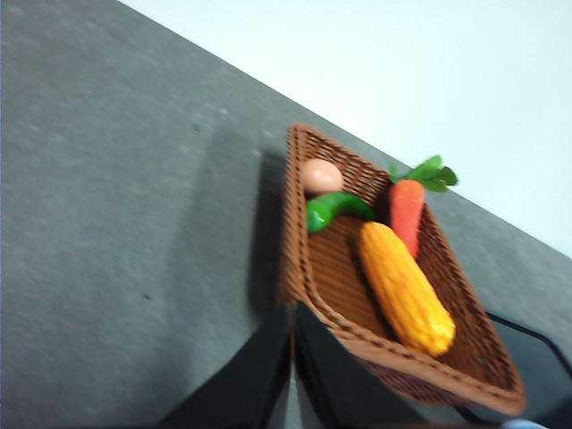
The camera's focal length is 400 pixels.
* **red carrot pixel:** (x=407, y=214)
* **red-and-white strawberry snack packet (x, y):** Not in the image
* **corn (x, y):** (x=407, y=290)
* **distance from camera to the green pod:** 15.5 inches
